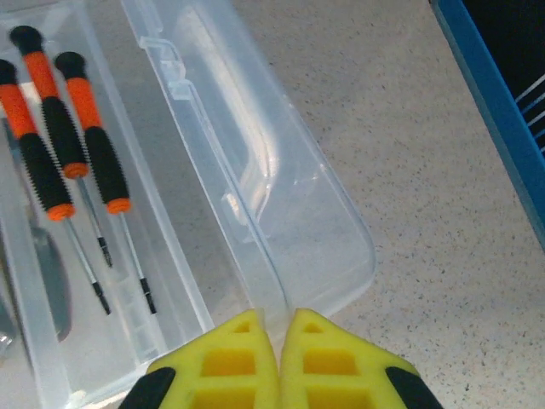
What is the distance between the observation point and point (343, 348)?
0.232ft

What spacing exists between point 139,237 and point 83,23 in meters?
0.274

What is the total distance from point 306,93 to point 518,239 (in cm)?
27.1

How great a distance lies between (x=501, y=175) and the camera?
1.198ft

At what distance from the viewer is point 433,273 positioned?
1.026 feet

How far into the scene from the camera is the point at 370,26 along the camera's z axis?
1.421 ft

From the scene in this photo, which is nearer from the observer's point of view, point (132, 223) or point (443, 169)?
point (132, 223)

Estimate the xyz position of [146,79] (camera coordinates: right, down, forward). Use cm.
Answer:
(-13.9, -14.0, 36.3)

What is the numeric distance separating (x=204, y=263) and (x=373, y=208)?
17.2 cm

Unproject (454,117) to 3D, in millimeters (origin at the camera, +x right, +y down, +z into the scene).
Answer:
(213, -107, 390)

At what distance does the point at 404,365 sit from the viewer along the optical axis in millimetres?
63

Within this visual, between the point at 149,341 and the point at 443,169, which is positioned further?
the point at 443,169

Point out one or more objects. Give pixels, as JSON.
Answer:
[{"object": "lid", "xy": [281, 195]}]

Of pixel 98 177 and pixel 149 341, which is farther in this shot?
pixel 149 341

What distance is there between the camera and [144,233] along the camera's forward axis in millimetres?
296

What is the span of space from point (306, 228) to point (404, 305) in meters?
0.112

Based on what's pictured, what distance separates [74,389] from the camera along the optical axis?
242 millimetres

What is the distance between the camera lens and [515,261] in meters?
0.327
